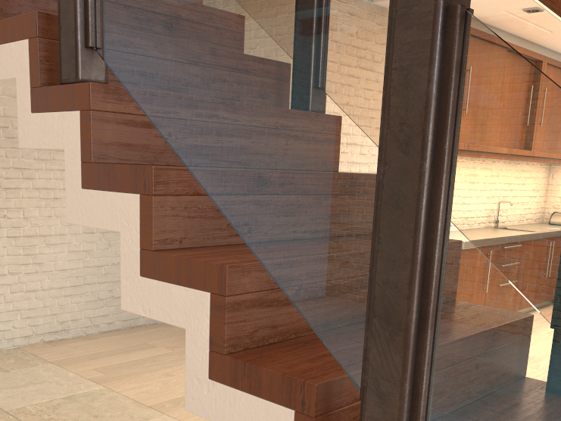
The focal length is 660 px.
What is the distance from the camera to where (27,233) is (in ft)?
17.1

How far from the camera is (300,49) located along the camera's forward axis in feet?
4.14

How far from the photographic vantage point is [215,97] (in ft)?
4.66

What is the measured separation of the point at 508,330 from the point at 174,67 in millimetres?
918

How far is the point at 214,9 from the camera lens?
142cm

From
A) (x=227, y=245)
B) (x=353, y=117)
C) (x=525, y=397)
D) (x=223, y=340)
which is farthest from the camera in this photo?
(x=227, y=245)

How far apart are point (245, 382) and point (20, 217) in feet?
14.2

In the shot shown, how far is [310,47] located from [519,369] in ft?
2.19

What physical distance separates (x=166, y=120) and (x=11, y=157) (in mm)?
3999

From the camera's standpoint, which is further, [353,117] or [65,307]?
[65,307]

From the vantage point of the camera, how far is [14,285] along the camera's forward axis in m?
5.15

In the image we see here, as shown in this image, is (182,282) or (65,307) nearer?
(182,282)

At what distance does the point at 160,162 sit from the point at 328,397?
2.88 ft

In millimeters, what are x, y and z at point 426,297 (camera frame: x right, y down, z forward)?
(237, 140, 1064)

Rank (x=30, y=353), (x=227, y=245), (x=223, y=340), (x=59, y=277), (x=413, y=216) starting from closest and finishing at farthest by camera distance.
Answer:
1. (x=413, y=216)
2. (x=223, y=340)
3. (x=227, y=245)
4. (x=30, y=353)
5. (x=59, y=277)

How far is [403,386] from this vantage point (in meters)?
1.07

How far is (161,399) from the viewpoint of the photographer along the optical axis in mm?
4136

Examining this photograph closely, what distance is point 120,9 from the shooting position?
5.37 feet

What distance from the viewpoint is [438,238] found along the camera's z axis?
1054 millimetres

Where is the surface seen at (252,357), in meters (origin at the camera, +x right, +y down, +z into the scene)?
(-0.06, 0.30, 1.35)

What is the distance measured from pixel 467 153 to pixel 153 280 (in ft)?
2.58

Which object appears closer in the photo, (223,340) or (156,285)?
(223,340)

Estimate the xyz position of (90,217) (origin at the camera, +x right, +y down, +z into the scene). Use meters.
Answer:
(-0.48, 0.02, 1.68)
